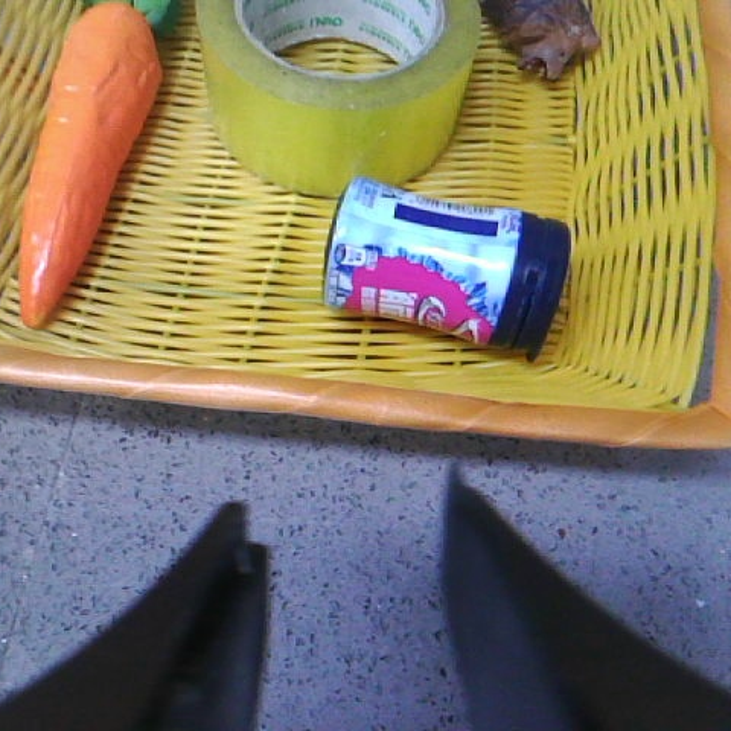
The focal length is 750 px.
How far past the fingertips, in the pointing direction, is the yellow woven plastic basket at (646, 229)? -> Still 17.0 cm.
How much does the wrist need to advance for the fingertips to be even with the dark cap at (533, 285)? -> Something like 13.7 cm.
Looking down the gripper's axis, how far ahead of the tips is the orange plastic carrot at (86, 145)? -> Roughly 19.7 cm ahead of the tips.
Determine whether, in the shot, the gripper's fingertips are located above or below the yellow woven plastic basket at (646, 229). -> The gripper's fingertips appear below the yellow woven plastic basket at (646, 229) in the shot.
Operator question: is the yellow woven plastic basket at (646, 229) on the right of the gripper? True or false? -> True.
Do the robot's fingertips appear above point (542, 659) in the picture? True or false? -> True.
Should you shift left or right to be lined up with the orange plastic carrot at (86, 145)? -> My answer: left.
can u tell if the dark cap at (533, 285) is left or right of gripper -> Easy: right.
